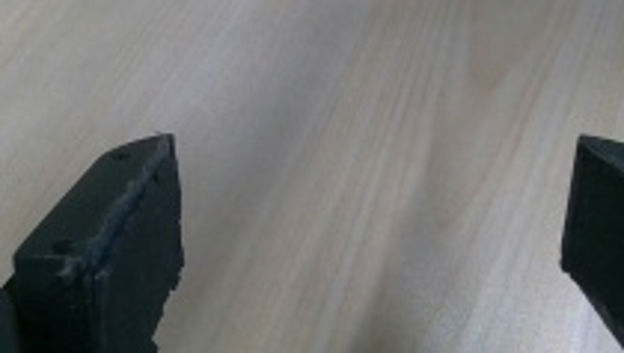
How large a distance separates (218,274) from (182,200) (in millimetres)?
21

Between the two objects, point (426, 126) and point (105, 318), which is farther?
point (426, 126)

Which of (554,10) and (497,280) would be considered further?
(554,10)

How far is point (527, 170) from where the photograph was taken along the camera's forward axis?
164 millimetres

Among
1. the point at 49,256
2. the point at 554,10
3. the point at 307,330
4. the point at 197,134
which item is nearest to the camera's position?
the point at 49,256

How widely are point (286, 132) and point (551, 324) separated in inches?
3.07

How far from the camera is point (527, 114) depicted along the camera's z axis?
17.2 centimetres

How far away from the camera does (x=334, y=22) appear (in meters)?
0.18

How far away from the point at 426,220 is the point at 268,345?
0.156 ft

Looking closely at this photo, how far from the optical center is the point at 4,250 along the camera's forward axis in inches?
5.86

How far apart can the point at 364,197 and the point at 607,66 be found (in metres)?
0.08

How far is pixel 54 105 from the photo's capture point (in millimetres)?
167

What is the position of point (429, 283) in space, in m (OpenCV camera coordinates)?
(0.027, 0.024, 0.150)

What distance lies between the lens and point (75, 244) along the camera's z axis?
7.2 centimetres

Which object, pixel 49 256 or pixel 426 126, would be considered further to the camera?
pixel 426 126

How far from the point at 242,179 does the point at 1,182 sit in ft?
0.19

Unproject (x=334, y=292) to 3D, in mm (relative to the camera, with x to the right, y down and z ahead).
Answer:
(5, 26, 148)

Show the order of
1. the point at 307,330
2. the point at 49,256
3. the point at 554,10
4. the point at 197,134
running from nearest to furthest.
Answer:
the point at 49,256, the point at 307,330, the point at 197,134, the point at 554,10

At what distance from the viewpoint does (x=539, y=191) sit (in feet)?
0.53

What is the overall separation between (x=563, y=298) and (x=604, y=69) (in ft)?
0.23

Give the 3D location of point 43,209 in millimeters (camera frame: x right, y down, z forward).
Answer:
(-64, 8, 154)

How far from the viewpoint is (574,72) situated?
0.18 m

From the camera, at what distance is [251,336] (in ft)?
0.47
